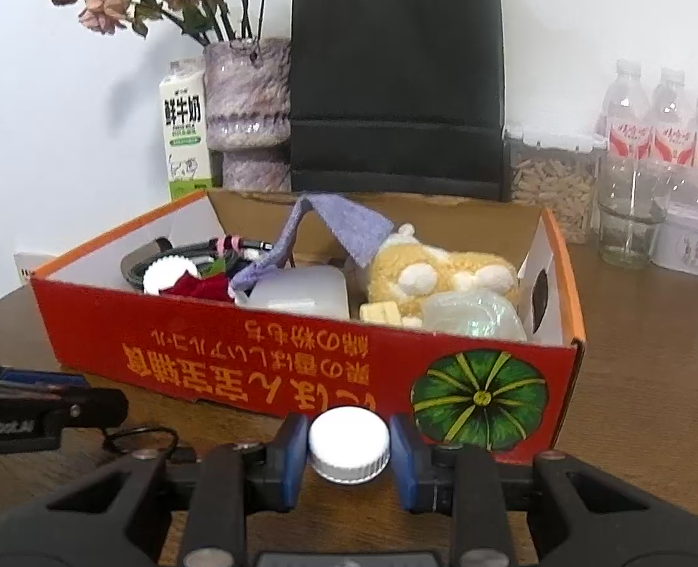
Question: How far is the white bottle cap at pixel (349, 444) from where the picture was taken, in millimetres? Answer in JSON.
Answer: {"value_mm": 124}

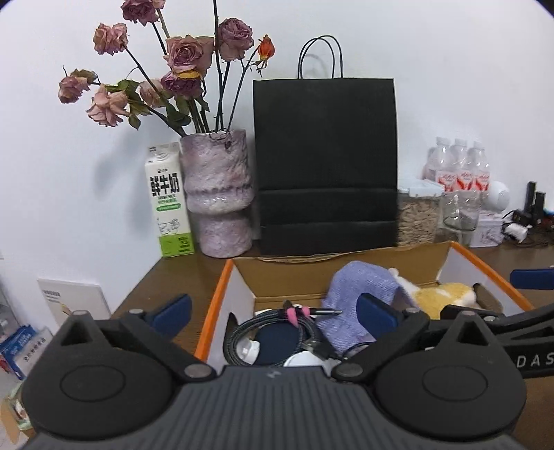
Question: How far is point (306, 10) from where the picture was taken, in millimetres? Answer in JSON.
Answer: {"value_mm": 410}

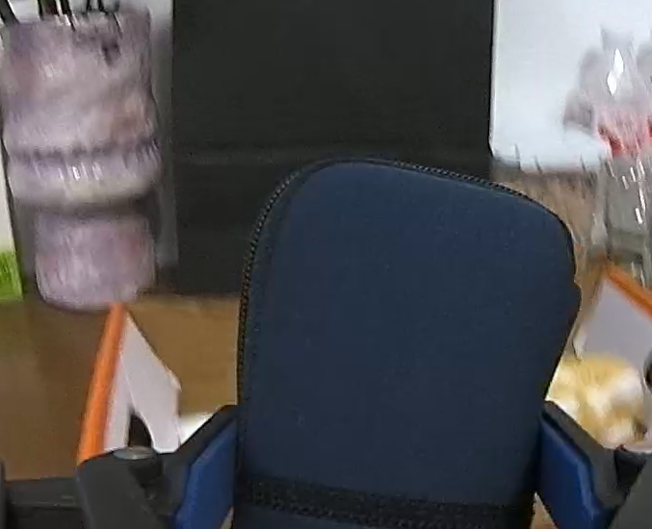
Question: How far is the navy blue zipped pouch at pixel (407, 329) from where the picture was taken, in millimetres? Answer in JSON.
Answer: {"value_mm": 133}

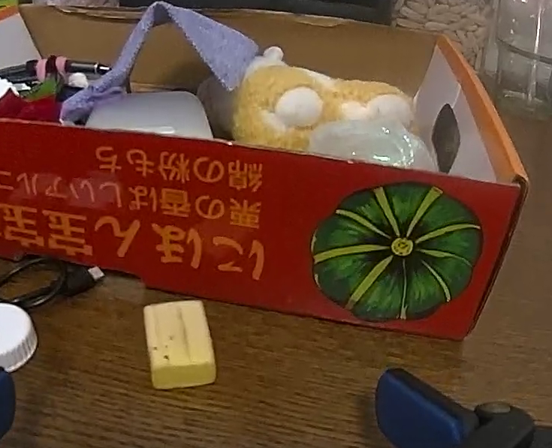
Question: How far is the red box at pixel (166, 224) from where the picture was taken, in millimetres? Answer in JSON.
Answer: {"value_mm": 200}

